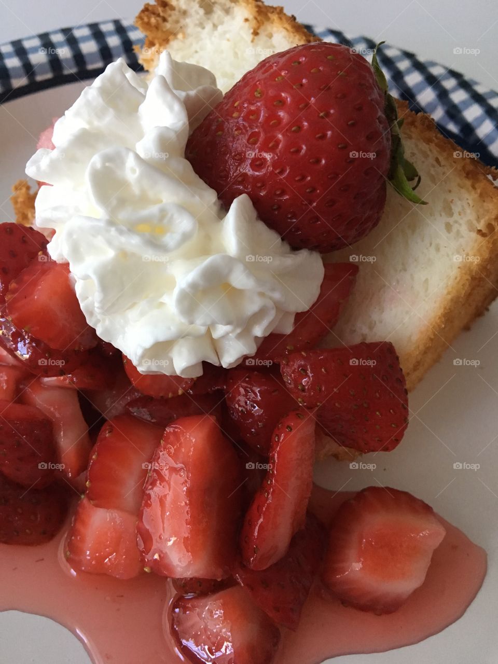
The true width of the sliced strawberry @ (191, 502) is 1.9 centimeters.
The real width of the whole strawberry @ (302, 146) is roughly 3.7 centimeters.
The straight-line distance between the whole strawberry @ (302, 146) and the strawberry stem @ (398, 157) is 2.3 centimeters.
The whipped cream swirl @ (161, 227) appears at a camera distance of 16.6 centimeters.
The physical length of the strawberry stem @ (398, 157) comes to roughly 3.1 centimeters.
